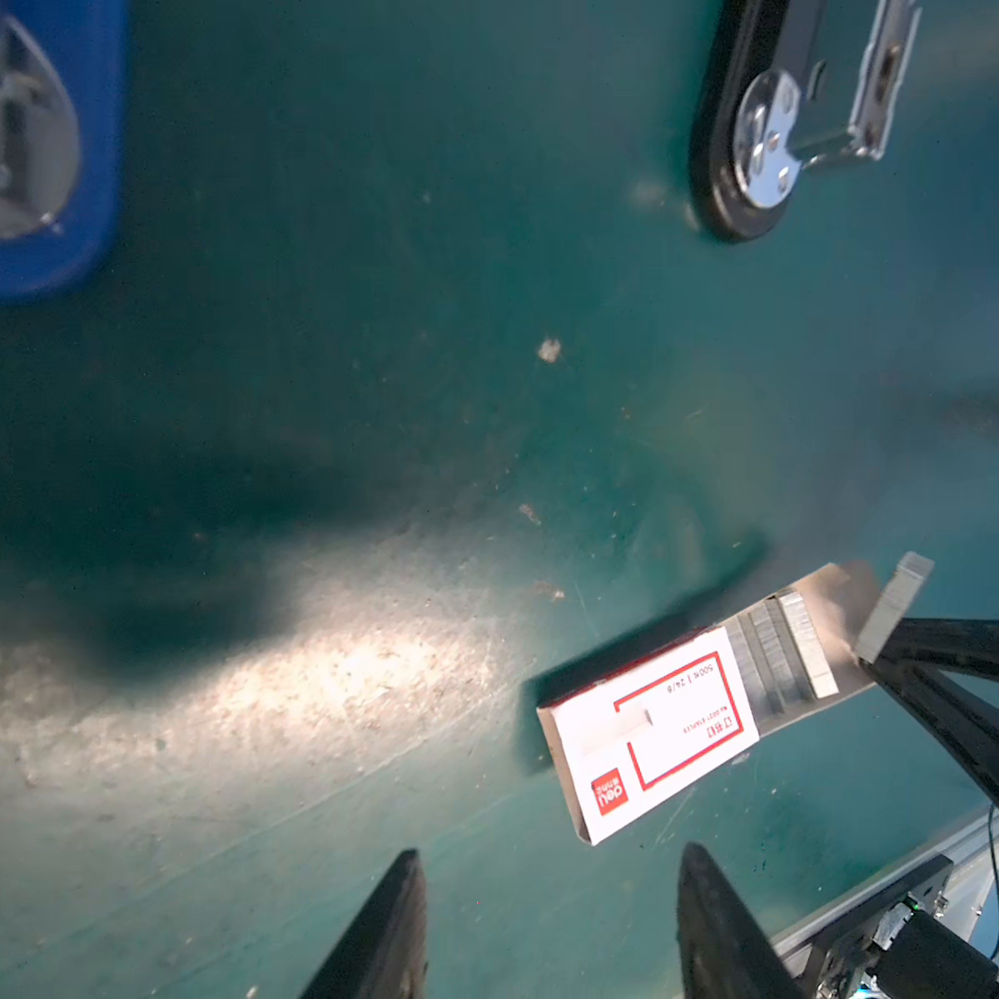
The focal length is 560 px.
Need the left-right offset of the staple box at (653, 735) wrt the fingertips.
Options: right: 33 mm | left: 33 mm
right: 33 mm
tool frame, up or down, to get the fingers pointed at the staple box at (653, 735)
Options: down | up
down
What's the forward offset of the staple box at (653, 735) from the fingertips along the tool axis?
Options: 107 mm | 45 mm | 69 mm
69 mm
